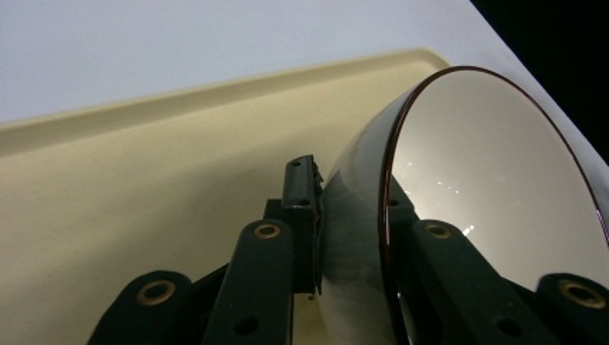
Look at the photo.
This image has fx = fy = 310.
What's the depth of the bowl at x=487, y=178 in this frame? 7.0 inches.
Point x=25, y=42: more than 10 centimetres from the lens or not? Yes.
